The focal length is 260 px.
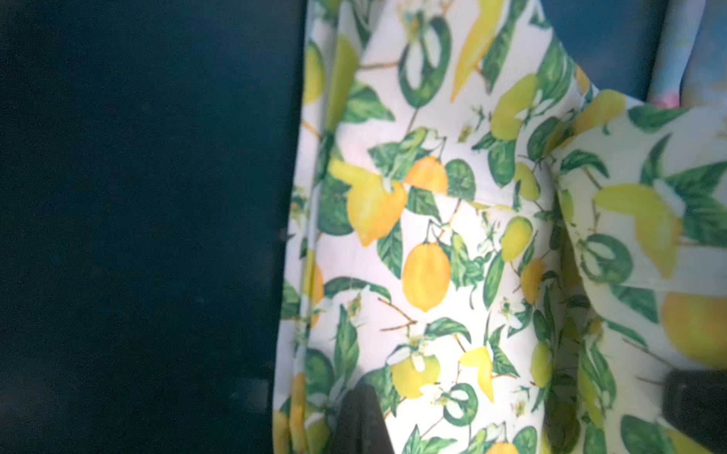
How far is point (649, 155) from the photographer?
0.300 ft

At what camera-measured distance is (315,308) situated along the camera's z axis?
0.085 m

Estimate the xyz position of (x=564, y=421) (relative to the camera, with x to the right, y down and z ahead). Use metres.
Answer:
(0.115, 0.104, 0.147)

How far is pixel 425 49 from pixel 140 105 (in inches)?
3.13

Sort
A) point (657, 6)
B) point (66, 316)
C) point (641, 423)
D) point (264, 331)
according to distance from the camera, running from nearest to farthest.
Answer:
1. point (66, 316)
2. point (264, 331)
3. point (641, 423)
4. point (657, 6)

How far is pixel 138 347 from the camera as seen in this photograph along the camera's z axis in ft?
0.218

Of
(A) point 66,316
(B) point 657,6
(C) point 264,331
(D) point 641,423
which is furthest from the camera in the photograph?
(B) point 657,6

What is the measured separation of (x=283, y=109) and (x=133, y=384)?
0.081 m

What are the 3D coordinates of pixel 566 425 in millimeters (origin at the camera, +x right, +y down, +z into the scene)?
(116, 106, 147)

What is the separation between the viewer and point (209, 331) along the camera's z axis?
0.244 feet

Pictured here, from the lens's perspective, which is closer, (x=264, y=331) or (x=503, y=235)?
(x=264, y=331)

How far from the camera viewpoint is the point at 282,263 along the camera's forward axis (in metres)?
0.084

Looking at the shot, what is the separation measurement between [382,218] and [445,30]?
60 mm

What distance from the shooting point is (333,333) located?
0.086 m

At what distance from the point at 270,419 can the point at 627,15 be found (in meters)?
0.290

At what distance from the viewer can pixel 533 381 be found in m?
0.137

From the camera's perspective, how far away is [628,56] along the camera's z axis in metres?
0.180

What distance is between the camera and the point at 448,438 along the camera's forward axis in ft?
0.381

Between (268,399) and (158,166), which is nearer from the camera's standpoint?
(158,166)

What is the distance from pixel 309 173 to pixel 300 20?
0.041 meters

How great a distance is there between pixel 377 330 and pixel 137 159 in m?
0.084

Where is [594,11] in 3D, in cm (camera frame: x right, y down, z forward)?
(13.1, -11.5, 15.0)
